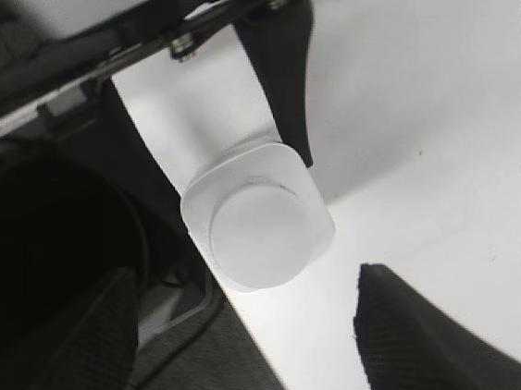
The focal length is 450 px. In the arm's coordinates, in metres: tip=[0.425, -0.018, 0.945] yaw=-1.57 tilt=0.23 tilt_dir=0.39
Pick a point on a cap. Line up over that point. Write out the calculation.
Cap: pixel (260, 230)
Going straight down, the gripper lands at: (257, 245)
Offset right in the picture ≈ 0.001 m
Offset up in the picture ≈ 0.006 m
Picture right, in the arm's axes = (cos(yaw), sin(yaw)) = (cos(-1.57), sin(-1.57)) = (0.001, -1.000)
Picture up, in the arm's axes = (-sin(yaw), cos(yaw)) = (1.000, 0.001)
Move = offset right × picture right + offset up × picture up = 0.001 × (0.001, -1.000) + 0.006 × (1.000, 0.001) = (0.006, -0.001) m
New position = tip + move = (0.425, -0.018) + (0.006, -0.001) = (0.431, -0.019) m
Distance to move = √(0.006² + (-0.001)²) = 0.006 m
Lined up already (within 0.02 m)? 0.006 < 0.02, so yes
